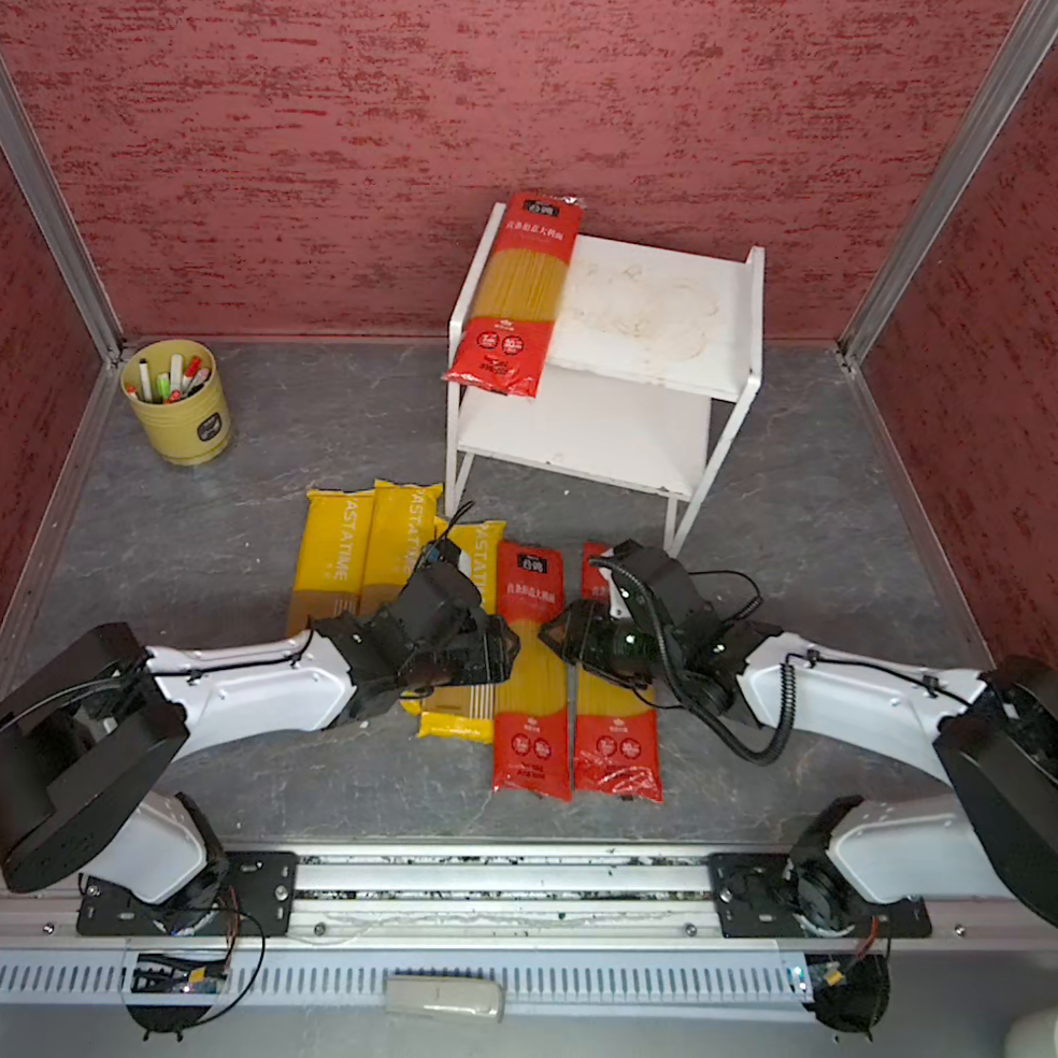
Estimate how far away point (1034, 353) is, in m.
0.897
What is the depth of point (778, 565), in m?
0.995
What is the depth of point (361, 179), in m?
1.037
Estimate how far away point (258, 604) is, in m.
0.954
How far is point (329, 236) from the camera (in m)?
1.105
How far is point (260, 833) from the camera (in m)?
0.791
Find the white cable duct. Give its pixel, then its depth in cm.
(349, 985), 71.6 cm
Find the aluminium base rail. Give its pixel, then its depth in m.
(298, 897), 0.763 m
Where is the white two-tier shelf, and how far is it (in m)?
(654, 368), 0.758 m
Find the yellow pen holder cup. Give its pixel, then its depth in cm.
(173, 386), 103.0 cm
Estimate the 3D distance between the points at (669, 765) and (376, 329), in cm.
75.4
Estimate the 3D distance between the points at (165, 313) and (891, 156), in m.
1.063
